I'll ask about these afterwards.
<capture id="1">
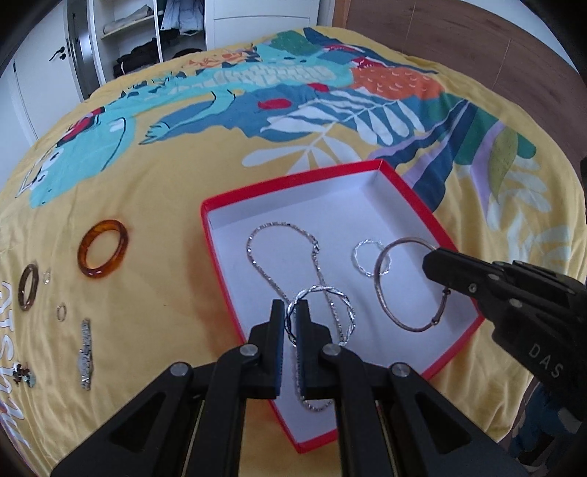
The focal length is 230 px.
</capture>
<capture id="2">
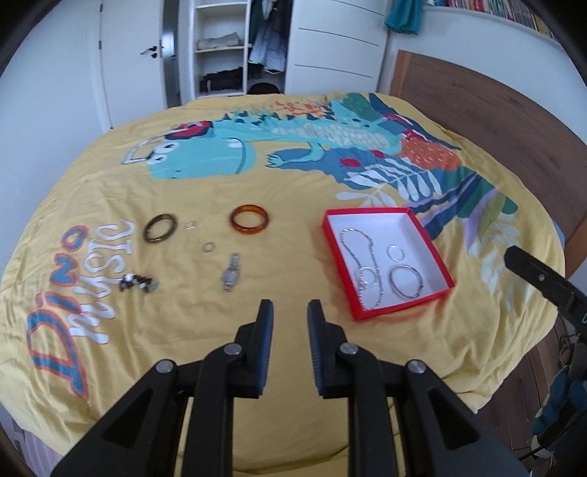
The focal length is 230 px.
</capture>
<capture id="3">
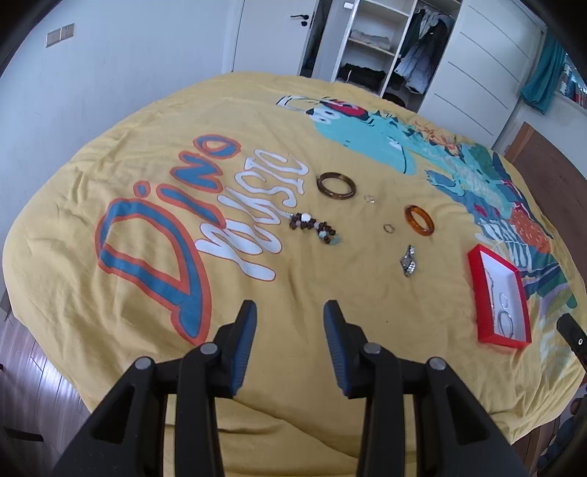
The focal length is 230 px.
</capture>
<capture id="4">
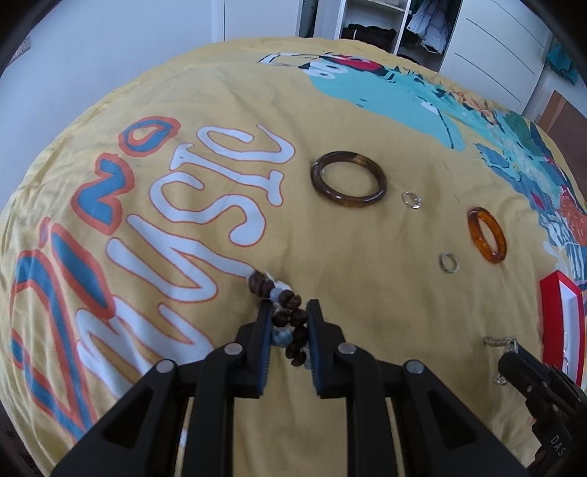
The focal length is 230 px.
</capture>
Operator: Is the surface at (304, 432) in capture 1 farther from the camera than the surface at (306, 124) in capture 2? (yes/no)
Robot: no
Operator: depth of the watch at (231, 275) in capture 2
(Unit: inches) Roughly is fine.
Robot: around 14 inches
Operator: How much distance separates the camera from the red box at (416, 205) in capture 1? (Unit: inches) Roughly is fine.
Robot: around 8 inches
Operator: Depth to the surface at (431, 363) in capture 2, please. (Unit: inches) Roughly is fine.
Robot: around 10 inches
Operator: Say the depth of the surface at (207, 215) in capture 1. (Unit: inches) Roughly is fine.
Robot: around 7 inches
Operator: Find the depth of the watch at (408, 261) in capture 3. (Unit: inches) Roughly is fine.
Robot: around 13 inches
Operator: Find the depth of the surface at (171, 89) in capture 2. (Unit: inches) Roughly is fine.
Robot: around 54 inches
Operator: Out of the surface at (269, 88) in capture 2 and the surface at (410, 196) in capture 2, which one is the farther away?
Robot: the surface at (269, 88) in capture 2
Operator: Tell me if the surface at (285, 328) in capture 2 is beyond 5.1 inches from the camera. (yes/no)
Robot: yes
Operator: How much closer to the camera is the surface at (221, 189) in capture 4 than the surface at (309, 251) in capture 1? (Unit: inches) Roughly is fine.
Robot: 1 inch
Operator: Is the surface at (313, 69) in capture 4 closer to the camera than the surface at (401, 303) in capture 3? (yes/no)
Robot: no
